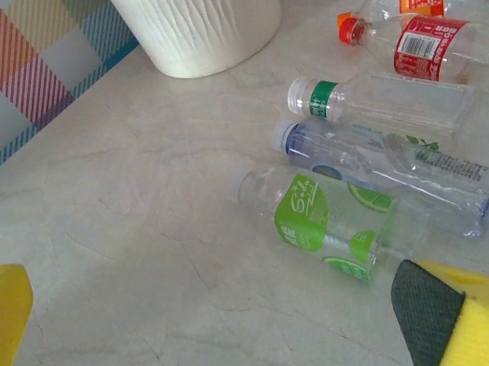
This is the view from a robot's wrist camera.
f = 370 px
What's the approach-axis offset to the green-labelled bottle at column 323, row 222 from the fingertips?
141 mm
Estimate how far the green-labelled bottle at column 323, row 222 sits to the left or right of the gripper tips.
right 81 mm
